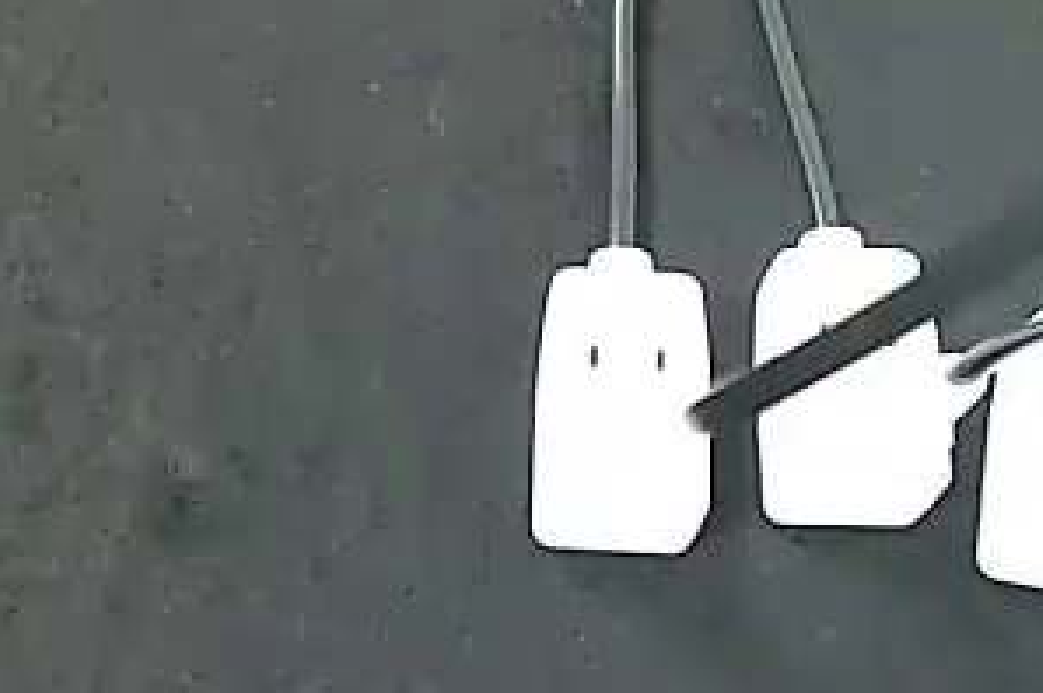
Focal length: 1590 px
Q: Any idea how wide the white socket block located at (621, 456) is?
A: 2.7 cm
Q: camera to the white socket block located at (621, 456) distance pls
A: 27.9 cm
Q: Sanity check: how long is the white socket block located at (621, 456) really?
A: 5.7 cm
